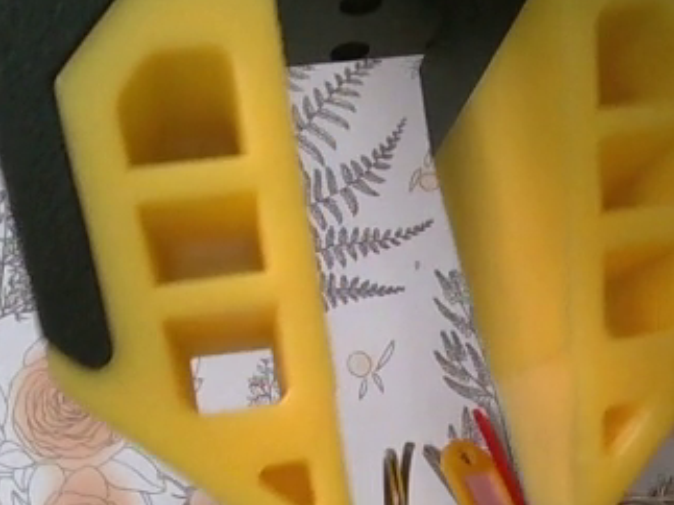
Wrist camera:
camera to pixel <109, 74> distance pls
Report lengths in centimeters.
Somewhere near 7.3 centimeters.
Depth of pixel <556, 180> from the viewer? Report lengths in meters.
About 0.083 meters.
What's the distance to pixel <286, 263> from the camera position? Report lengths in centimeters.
7.7 centimeters from the camera.
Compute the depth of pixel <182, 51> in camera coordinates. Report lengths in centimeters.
Maybe 7.3 centimeters.
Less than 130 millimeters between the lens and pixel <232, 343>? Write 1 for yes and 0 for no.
1
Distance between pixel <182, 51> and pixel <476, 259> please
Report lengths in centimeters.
Somewhere around 5.6 centimeters.
